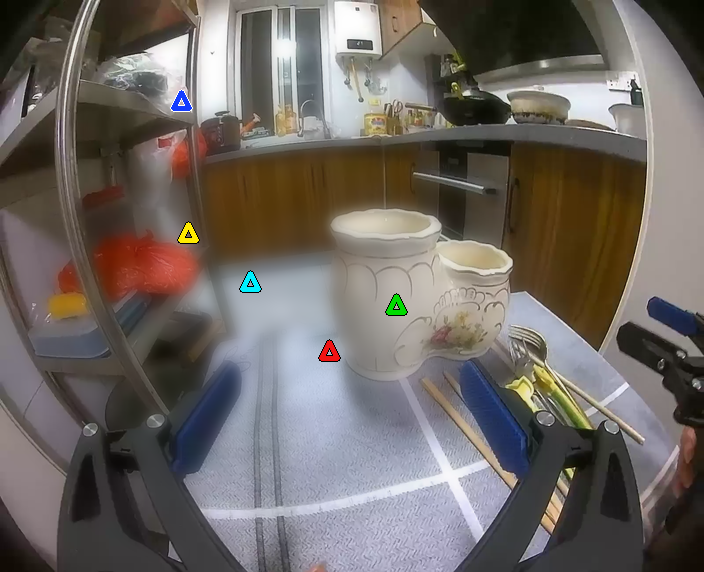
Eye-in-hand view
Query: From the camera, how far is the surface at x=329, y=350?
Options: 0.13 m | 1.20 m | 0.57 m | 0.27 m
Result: 0.27 m
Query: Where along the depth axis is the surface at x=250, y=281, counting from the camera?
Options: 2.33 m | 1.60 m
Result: 1.60 m
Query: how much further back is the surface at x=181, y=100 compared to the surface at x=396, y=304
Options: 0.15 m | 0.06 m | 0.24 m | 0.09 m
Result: 0.24 m
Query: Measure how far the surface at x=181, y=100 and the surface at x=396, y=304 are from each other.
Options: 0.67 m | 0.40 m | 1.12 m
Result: 0.67 m
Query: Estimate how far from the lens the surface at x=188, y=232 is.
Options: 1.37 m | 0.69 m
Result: 1.37 m
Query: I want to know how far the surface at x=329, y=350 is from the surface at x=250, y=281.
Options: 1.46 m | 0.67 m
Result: 1.46 m
